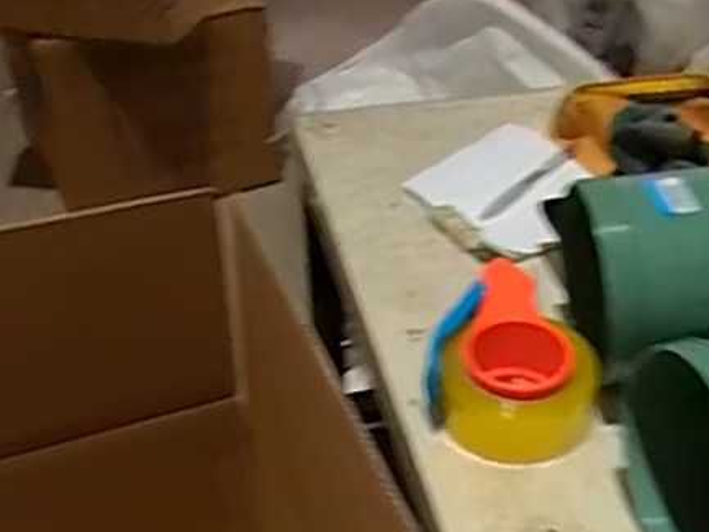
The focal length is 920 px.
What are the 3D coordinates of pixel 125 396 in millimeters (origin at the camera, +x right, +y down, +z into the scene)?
(-330, 188, 1342)

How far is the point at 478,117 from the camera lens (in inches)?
48.55

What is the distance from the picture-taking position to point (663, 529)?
56.2 cm

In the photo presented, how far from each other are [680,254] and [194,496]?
2.310 feet

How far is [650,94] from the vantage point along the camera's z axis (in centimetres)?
98.2

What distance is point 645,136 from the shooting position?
0.921 metres

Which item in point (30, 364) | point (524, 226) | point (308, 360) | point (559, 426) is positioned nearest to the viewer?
point (559, 426)

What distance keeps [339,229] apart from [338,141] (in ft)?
0.693

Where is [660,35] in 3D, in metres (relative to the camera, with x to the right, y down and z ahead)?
(0.443, -0.334, 1.309)

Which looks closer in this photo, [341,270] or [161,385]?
[341,270]

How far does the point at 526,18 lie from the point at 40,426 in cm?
93.4

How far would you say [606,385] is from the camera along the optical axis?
0.686 m

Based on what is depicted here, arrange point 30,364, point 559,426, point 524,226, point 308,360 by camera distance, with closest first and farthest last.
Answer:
point 559,426 → point 524,226 → point 308,360 → point 30,364

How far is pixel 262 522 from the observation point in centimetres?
115.4

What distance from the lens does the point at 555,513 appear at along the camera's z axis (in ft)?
2.069

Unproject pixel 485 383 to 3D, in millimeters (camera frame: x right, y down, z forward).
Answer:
(97, 87, 677)

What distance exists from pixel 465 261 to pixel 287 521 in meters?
0.444

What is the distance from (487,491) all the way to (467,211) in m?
0.365

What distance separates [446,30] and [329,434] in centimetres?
69.0

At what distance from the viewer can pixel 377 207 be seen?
1.019m

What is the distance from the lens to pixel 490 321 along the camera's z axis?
728mm

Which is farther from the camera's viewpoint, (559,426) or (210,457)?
(210,457)

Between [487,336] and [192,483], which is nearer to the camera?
[487,336]
